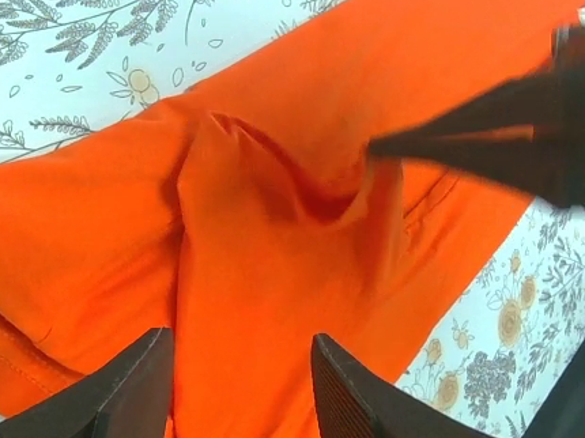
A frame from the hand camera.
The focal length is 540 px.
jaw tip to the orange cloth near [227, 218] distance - 124 millimeters
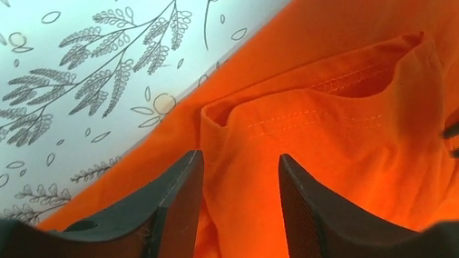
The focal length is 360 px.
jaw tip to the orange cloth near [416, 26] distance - 134 millimeters
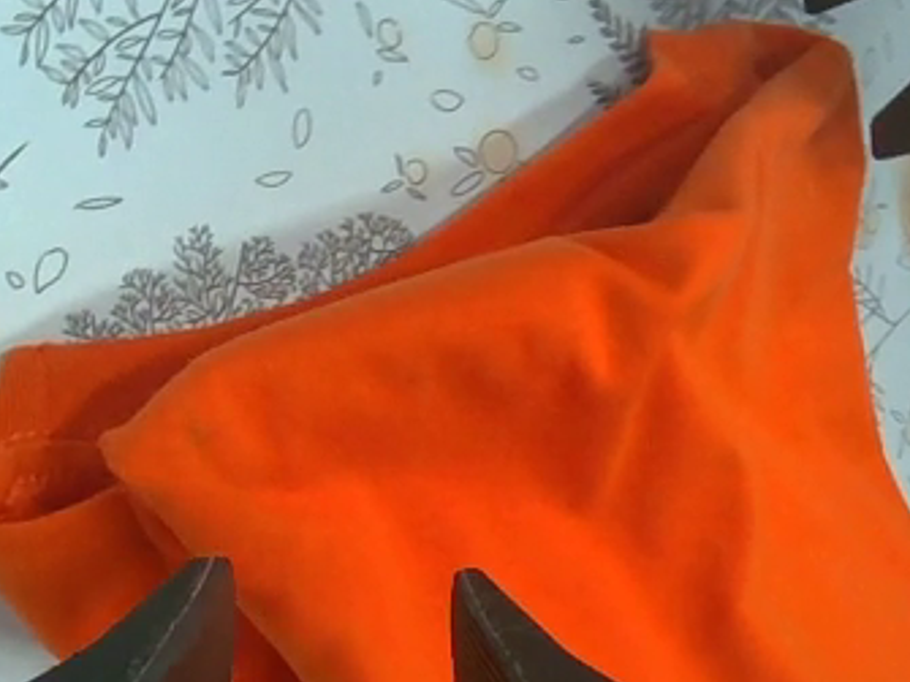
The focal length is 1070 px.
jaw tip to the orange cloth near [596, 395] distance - 75 millimeters
